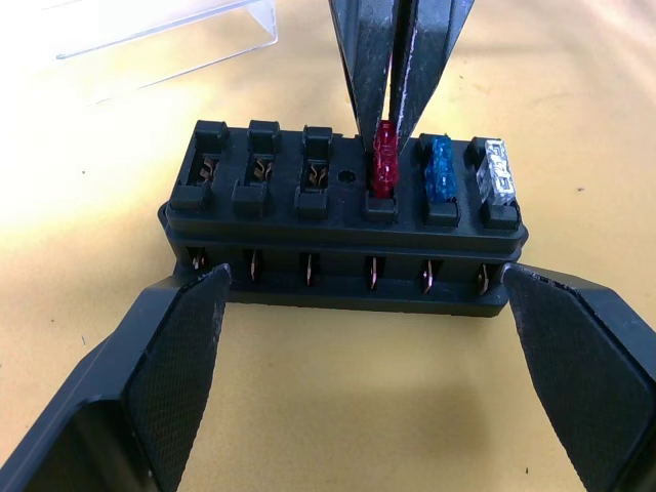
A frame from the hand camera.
The spot at x=85, y=237 has a depth from the camera of 13.1 cm.
The distance from the camera to the spot at x=172, y=51 exceeds that to the spot at x=199, y=202 by 8.4 cm.
From the viewpoint of this photo, the spot at x=15, y=317 is 11.6 cm away.
The distance from the spot at x=332, y=314 to the spot at x=85, y=237 is 8.4 cm.
In this image, the depth of the spot at x=422, y=285 is roughly 11.3 cm.
The spot at x=332, y=314 is at a depth of 12.1 cm.
